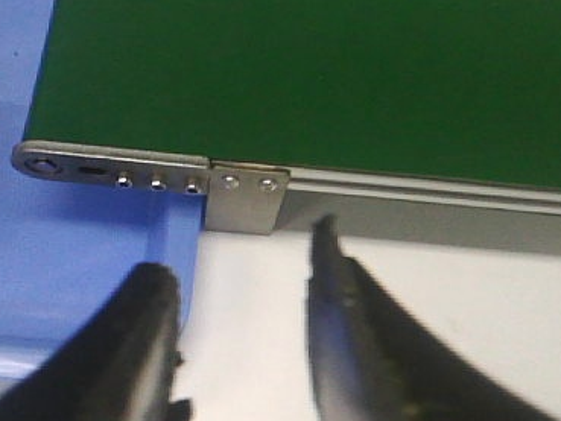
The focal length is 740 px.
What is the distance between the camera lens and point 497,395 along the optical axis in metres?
0.080

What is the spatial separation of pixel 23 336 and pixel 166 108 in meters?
0.119

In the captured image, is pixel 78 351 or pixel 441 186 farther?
pixel 441 186

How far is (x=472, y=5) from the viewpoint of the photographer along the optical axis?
1.164 ft

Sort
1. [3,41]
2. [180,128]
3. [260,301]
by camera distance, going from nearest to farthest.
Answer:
1. [180,128]
2. [260,301]
3. [3,41]

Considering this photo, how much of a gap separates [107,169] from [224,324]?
9.5 cm

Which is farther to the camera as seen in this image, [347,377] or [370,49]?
[370,49]

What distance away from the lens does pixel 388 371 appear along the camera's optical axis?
0.083 m

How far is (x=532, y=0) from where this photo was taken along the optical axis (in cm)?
36.1

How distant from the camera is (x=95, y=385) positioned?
0.264 feet

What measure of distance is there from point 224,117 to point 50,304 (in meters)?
0.116

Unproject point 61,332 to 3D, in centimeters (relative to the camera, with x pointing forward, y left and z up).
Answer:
(33.3, 9.7, -5.3)

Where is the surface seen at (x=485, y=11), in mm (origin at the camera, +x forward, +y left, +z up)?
(355, -98, 95)

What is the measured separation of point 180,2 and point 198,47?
0.027 m

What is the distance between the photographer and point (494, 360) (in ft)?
1.199

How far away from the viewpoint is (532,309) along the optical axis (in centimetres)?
37.8

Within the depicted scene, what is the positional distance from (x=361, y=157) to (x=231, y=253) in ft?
0.289

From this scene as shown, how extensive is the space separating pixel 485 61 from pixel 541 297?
0.122m

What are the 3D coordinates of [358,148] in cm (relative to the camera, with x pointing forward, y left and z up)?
(31.5, -3.3, 2.6)

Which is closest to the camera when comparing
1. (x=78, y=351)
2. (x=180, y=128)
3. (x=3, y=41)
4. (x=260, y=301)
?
(x=78, y=351)

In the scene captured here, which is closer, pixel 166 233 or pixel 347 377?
pixel 347 377

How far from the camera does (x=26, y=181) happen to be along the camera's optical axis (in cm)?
35.7

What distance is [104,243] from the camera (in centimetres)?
35.1
